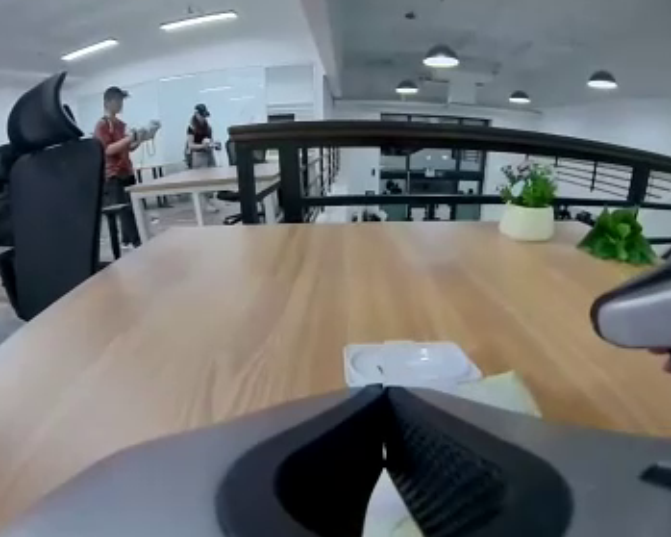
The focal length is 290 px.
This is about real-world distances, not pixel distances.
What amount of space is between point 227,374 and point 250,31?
5.531 m

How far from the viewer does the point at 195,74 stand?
14.137 ft

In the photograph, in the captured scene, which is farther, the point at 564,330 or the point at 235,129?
the point at 235,129

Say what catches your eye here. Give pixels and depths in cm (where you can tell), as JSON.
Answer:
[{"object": "lid", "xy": [418, 366], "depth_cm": 19.1}, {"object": "wipe", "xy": [391, 524]}]

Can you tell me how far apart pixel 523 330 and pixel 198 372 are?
14.19 inches

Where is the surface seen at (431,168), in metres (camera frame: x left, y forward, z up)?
(-2.385, 6.744, 2.522)

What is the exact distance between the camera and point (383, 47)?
16.554 ft

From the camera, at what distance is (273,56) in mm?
4265

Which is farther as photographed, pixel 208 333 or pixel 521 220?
pixel 521 220

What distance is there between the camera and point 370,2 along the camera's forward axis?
11.823 feet

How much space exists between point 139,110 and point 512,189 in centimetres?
617.4

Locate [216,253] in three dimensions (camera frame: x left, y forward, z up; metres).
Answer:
(0.241, 0.577, 0.029)

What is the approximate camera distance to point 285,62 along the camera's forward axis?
4.343 m

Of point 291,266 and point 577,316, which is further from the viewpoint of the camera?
point 291,266

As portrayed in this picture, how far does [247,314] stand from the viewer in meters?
0.375

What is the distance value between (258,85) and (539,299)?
553.0 centimetres

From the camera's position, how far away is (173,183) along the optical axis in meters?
1.647

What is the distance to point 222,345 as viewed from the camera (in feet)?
1.043
